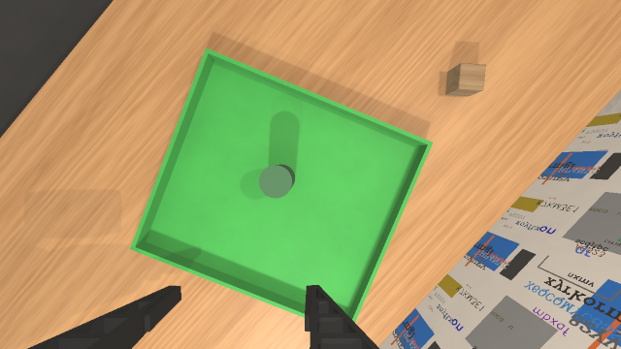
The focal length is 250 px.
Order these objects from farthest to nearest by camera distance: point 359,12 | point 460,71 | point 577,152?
1. point 577,152
2. point 359,12
3. point 460,71

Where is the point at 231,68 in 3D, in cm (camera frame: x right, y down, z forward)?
(-9.7, -13.0, 30.2)

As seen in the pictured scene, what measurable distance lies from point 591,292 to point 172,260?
75.3cm

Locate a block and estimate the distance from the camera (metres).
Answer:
(466, 79), 0.278 metres

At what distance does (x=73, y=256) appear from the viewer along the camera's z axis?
31.7 centimetres

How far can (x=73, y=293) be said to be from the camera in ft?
1.05

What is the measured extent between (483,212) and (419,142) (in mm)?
130

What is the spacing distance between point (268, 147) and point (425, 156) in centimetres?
18.9

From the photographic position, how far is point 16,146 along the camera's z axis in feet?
1.01

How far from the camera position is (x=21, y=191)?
0.31 meters

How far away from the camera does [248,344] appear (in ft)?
1.06

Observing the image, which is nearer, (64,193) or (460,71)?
(460,71)

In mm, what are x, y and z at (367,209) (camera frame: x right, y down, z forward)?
(72, 45, 312)

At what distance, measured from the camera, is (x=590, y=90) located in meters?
0.31

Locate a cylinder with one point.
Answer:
(277, 180)

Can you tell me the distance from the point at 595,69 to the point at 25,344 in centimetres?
81.1

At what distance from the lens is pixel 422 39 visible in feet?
0.99

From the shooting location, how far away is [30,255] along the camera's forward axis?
0.32 metres

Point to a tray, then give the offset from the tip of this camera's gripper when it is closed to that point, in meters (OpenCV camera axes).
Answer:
[295,230], offset (0.011, 0.017, 0.200)

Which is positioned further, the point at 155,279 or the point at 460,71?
the point at 155,279
